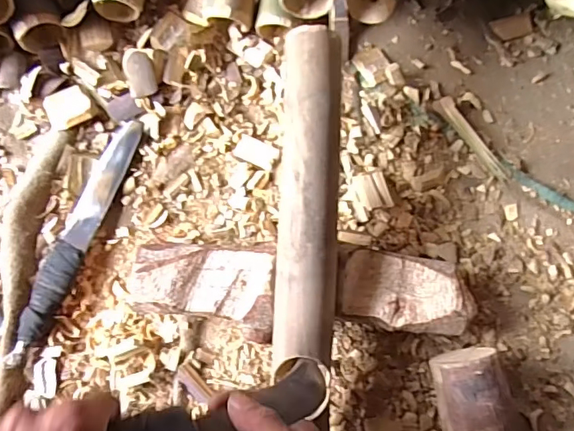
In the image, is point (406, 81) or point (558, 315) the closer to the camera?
point (558, 315)

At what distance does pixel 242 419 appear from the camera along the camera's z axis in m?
0.337

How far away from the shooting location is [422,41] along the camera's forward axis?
0.605 meters

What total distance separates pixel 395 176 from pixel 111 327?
13.87 inches

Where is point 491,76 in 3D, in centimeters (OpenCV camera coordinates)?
(25.3, -17.2, 59.9)

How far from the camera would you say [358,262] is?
1.583 ft

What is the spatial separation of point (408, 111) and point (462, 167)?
9.1 cm

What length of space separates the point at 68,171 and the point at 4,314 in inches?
6.42

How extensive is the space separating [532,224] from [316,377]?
0.313 metres

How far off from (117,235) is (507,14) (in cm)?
54.8

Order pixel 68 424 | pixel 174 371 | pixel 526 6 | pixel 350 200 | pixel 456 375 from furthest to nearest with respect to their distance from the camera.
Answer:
pixel 526 6, pixel 350 200, pixel 174 371, pixel 456 375, pixel 68 424

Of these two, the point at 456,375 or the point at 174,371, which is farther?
the point at 174,371

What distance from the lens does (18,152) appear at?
55.4cm

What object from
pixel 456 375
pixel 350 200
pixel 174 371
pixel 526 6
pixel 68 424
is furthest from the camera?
pixel 526 6

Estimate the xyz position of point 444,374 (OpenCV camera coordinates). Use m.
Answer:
(0.144, 0.146, 0.445)

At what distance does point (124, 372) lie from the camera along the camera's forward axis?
1.615 feet

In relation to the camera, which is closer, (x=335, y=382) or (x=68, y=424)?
(x=68, y=424)

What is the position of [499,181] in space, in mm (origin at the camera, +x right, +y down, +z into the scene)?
(243, -39, 553)

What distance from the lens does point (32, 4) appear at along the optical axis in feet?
1.799

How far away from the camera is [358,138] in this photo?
562mm

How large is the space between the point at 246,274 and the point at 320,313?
89mm

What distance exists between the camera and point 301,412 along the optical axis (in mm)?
364

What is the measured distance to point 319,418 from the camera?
0.430 meters
